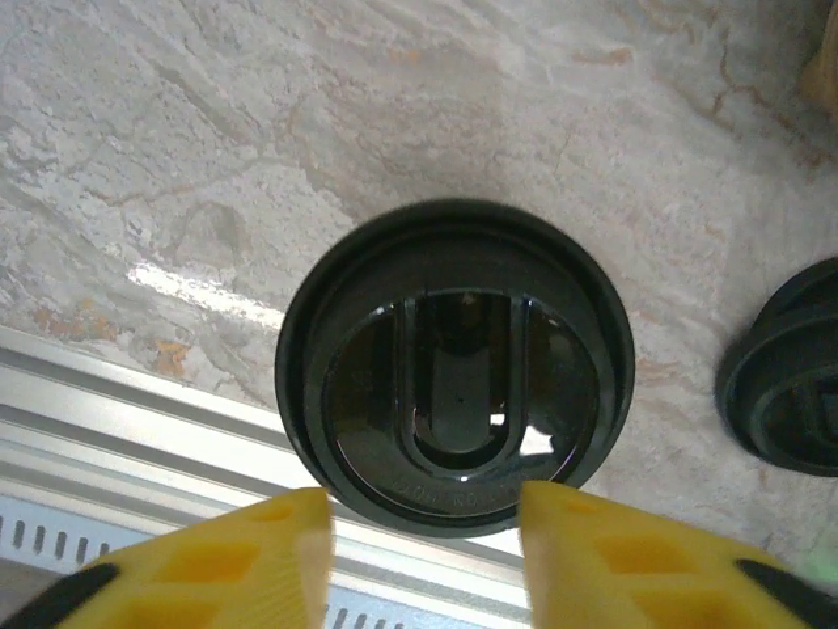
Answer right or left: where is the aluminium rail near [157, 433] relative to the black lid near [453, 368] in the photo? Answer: left
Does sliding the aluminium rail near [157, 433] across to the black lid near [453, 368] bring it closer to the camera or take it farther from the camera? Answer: closer
